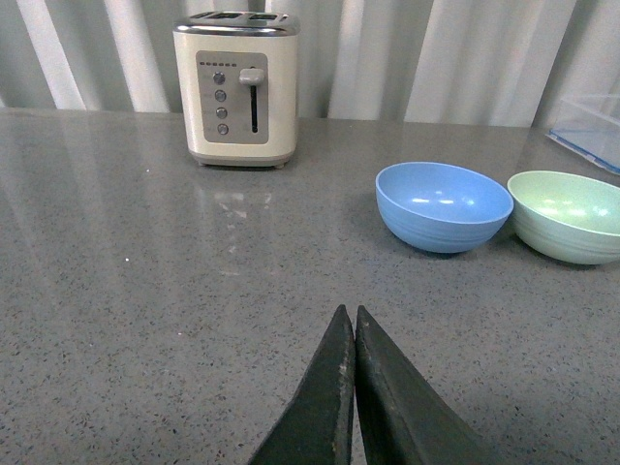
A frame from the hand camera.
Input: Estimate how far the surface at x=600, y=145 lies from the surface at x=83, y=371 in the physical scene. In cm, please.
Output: 76.5 cm.
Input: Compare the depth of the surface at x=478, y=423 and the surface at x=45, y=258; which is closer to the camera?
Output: The surface at x=478, y=423.
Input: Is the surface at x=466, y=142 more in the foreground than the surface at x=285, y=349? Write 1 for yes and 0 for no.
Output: 0
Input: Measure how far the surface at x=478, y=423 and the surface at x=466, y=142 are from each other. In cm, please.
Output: 56.7 cm.
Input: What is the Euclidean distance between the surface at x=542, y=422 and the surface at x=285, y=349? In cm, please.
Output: 17.0 cm.
